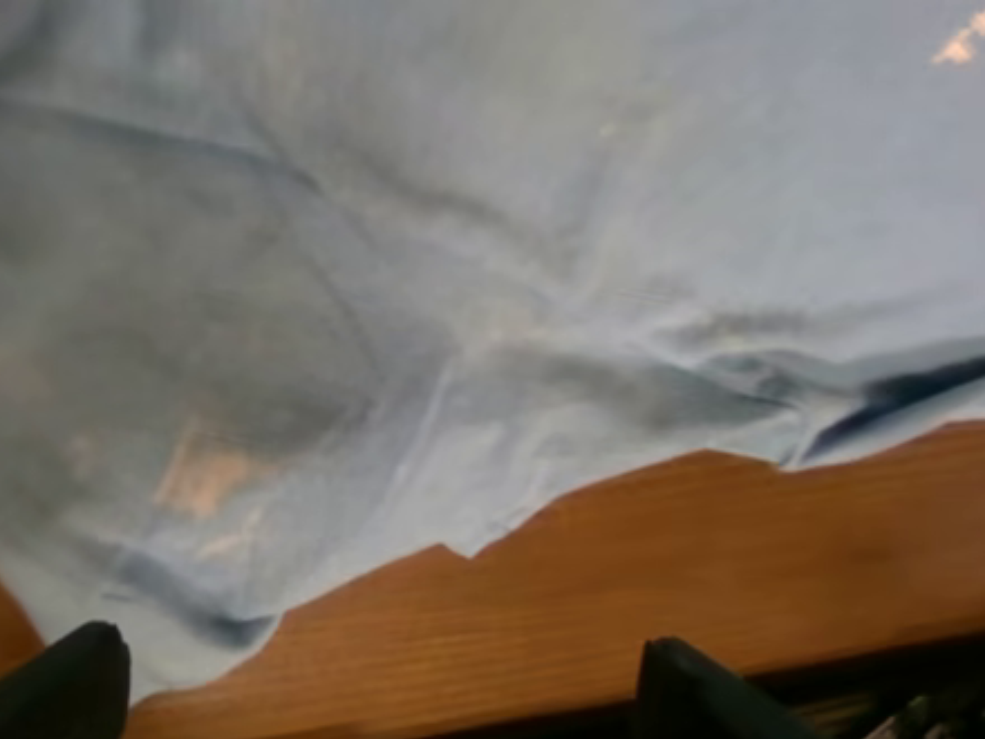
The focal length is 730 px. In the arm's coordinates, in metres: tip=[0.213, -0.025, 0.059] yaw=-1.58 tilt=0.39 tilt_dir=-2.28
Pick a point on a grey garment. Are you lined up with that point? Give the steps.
Grey garment: pixel (336, 269)
Going straight down, the gripper lands at: (278, 349)
Error right in the picture ≈ 0.012 m
Error up in the picture ≈ 0.016 m
Picture right, in the arm's axes = (cos(yaw), sin(yaw)) = (cos(-1.58), sin(-1.58)) = (-0.009, -1.000)
Picture up, in the arm's axes = (-sin(yaw), cos(yaw)) = (1.000, -0.009)
Move = error right × picture right + error up × picture up = 0.012 × (-0.009, -1.000) + 0.016 × (1.000, -0.009) = (0.016, -0.012) m
New position = tip + move = (0.213, -0.025) + (0.016, -0.012) = (0.229, -0.037) m
Distance to move = √(0.016² + (-0.012)²) = 0.02000 m
Lined up (within 0.02 m)? 0.02000 ≥ 0.02, so no
